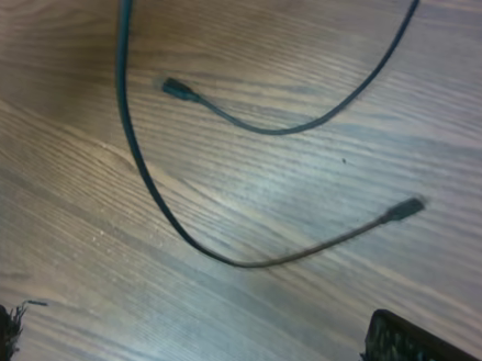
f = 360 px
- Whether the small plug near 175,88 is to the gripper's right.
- no
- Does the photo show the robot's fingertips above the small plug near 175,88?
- No.
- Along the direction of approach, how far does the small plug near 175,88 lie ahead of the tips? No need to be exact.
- 0.29 m or so.
